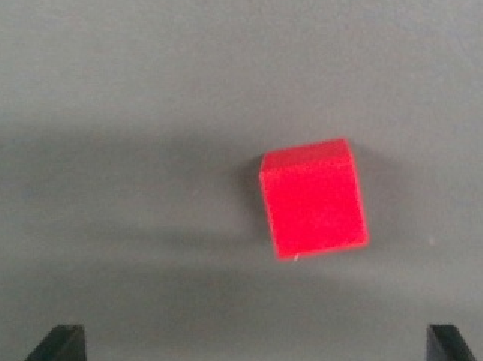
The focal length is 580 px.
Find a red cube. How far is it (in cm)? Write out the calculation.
Pixel: (311, 183)
Endpoints: (267, 208), (359, 190)
Apparent size = √((359 - 267)² + (208 - 190)²) = 94 px
Physical size ≈ 3.5 cm
Depth = focal length × physical size / apparent size = 580 × 3.5 / 94 = 21.6 cm
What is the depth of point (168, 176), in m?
0.248
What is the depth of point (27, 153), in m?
0.247
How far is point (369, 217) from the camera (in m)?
0.251
